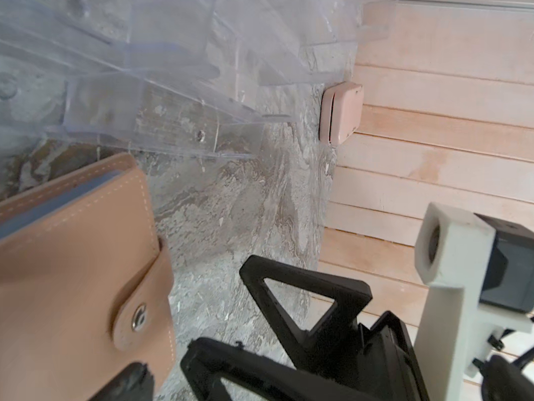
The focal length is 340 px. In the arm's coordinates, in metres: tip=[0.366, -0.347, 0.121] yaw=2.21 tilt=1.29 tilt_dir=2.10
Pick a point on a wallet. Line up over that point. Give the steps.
Wallet: at (31, 292)
Where the gripper would land: (37, 289)
Error right in the picture ≈ -0.002 m
Error up in the picture ≈ 0.000 m
Picture right, in the arm's axes = (cos(yaw), sin(yaw)) = (cos(2.21), sin(2.21)) = (-0.597, 0.803)
Picture up, in the arm's axes = (-sin(yaw), cos(yaw)) = (-0.803, -0.597)
Move = error right × picture right + error up × picture up = -0.002 × (-0.597, 0.803) + 0.000 × (-0.803, -0.597) = (0.001, -0.002) m
New position = tip + move = (0.366, -0.347) + (0.001, -0.002) = (0.367, -0.349) m
Length of the move = √(0.001² + (-0.002)²) = 0.002 m
Lined up already (within 0.02 m)? 0.002 < 0.02, so yes
